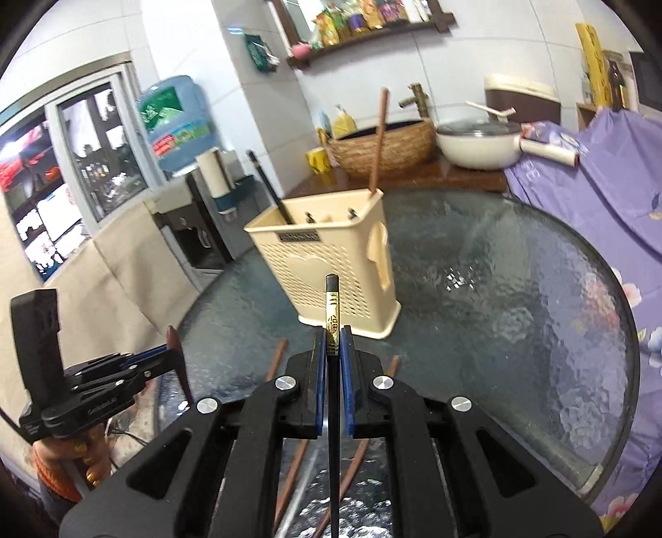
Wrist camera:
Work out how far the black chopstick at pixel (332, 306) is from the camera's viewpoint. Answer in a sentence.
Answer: The black chopstick at pixel (332, 306) lies at roughly 13.4 cm from the camera.
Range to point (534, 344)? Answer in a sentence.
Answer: The camera's distance to point (534, 344) comes out to 20.3 cm.
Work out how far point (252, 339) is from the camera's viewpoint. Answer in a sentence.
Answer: The range from the camera to point (252, 339) is 35.8 cm.
